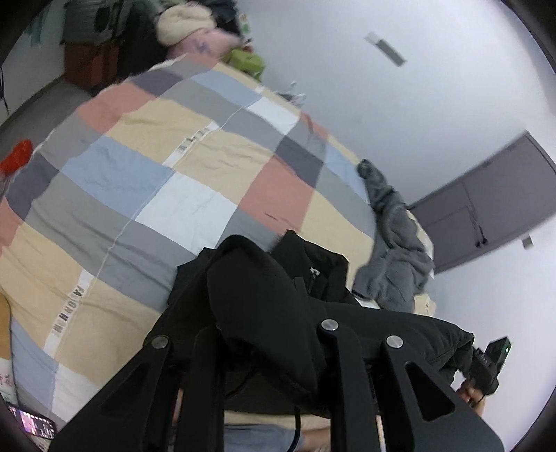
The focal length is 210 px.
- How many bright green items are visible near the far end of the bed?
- One
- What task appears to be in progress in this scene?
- Handling black fabric on a bed
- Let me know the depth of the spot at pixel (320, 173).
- In this image, the depth of the spot at pixel (320, 173) is roughly 73.8 cm.
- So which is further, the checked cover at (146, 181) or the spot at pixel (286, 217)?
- Of the pair the checked cover at (146, 181) and the spot at pixel (286, 217), the one farther out is the spot at pixel (286, 217).
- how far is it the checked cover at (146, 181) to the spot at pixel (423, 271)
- The straight-line distance between the checked cover at (146, 181) and the spot at pixel (423, 271) is 97.8 cm.
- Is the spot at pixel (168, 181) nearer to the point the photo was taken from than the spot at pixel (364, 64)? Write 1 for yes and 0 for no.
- 1
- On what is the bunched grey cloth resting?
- The bunched grey cloth is resting on the edge of the bed.
